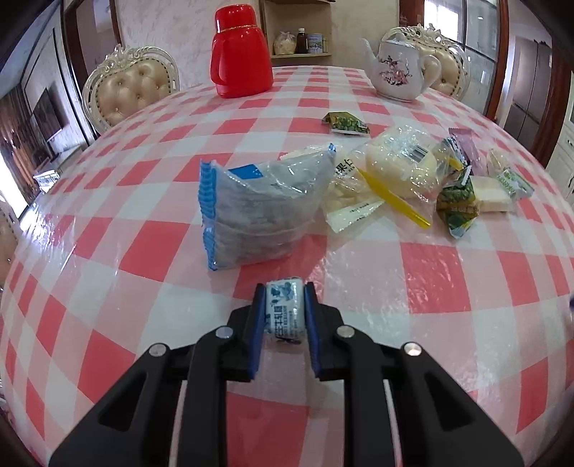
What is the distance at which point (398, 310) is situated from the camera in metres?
0.12

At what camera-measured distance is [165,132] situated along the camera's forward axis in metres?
0.33

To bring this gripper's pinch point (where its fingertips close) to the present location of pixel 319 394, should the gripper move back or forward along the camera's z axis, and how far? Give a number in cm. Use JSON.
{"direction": "back", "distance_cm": 3.7}

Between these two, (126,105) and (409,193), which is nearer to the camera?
(409,193)

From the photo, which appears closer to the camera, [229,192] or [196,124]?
[229,192]

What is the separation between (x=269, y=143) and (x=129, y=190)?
0.616 ft

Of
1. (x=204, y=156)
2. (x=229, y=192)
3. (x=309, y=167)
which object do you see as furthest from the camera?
(x=204, y=156)

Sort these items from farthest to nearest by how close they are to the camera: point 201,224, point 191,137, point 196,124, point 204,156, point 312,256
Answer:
point 196,124, point 191,137, point 204,156, point 201,224, point 312,256

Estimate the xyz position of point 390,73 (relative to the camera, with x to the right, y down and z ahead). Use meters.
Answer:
(0.219, -0.340, 0.331)

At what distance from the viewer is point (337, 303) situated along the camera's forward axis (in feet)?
0.41

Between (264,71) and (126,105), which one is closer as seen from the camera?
(264,71)

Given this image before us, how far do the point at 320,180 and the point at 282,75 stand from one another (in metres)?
0.63

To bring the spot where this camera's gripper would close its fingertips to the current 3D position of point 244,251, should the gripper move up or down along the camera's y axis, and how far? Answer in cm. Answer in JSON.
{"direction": "up", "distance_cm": 2.6}

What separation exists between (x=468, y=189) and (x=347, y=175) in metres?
0.11

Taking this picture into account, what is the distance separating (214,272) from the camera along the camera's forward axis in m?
0.14

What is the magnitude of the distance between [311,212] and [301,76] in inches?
24.14

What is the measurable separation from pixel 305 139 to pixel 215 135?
0.443ft

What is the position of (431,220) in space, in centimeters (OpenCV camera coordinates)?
(12.6, -1.4, 16.1)

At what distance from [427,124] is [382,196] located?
0.28m

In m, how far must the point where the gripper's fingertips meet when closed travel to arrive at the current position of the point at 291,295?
0.02

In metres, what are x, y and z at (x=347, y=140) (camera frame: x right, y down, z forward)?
(0.076, -0.119, 0.250)

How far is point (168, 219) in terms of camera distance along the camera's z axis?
18.2 centimetres

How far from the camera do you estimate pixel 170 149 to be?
0.28 metres

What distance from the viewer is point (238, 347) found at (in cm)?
7.1

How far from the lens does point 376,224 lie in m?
0.16

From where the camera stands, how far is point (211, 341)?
0.223 ft

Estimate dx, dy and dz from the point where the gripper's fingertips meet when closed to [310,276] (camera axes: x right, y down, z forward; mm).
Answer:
(16, -9, 9)
